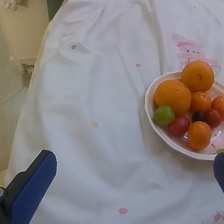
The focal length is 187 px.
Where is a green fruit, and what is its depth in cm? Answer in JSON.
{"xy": [163, 115], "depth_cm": 27.3}
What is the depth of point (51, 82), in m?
0.306
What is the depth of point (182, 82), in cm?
34.4
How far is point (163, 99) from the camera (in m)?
0.292
